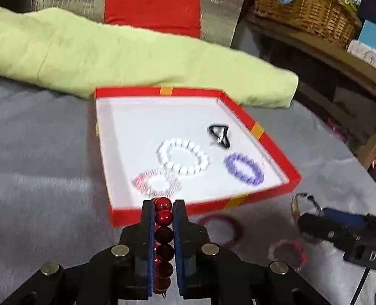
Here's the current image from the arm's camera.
**Question:** Pick the nearer of the red box located at (197, 209) and the wicker basket located at (304, 0).
**Answer:** red box

**Question:** Can you measure pixel (333, 45) to the wicker basket located at (304, 0), in centimetres? A rough figure will do.
**Answer:** 20

**Question:** What's the spatial distance between the red box located at (197, 209) and pixel (269, 101), in centimetres? A rough figure will do.
**Answer:** 43

**Question:** I need to know which is nearer the camera, pixel (145, 196) or pixel (247, 148).
**Answer:** pixel (145, 196)

**Question:** Work out whether pixel (346, 198) or pixel (269, 101) is the more distant one.
**Answer:** pixel (269, 101)

**Question:** How far away does pixel (197, 60) sit from the point where this was shot, in centimetres? A rough figure will do.
**Answer:** 51

**Question:** Find the depth of pixel (264, 63). (in centimetres) A rough figure will do.
**Answer:** 57

**Question:** Tell me the distance between pixel (346, 198) and pixel (247, 148). (in centimetres) A rough figure will do.
**Answer:** 23

